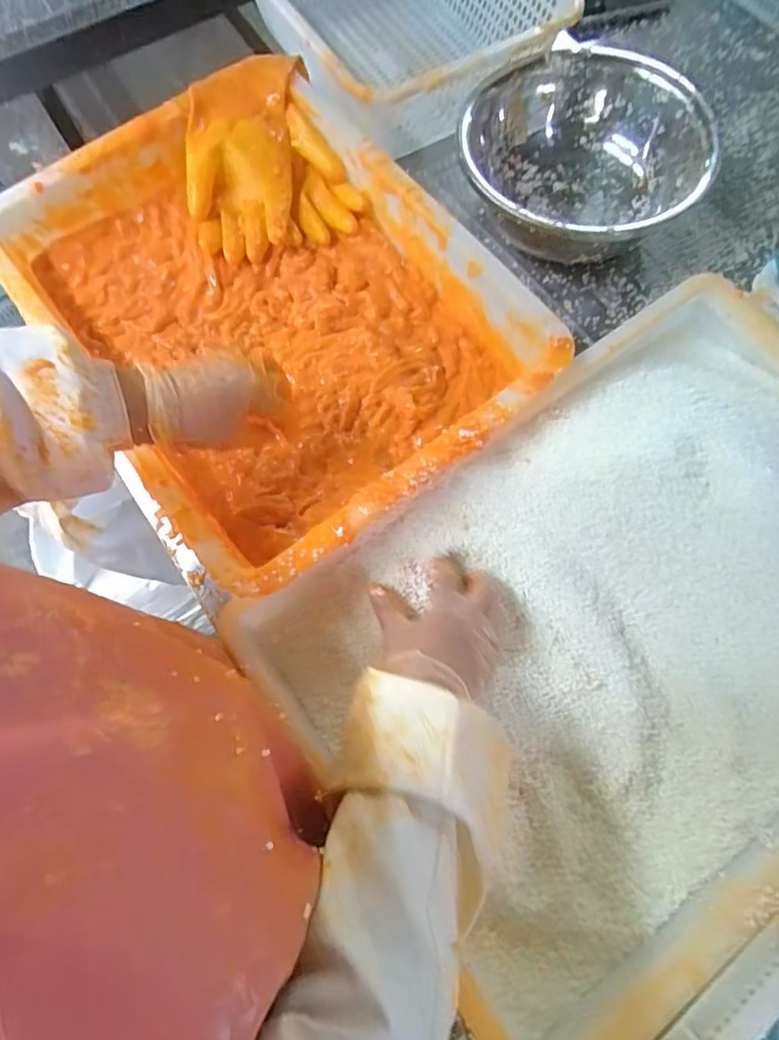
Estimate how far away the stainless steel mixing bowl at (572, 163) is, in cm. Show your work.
Edges: (492, 216), (696, 87)
Physical span ≈ 29.9 cm
Span in pixels = √((696 − 492)² + (216 − 87)²) = 241 px
Focal length ≈ 550 px
Distance = focal length × physical span / span in pixels = 550 × 29.9 / 241 = 68.2 cm
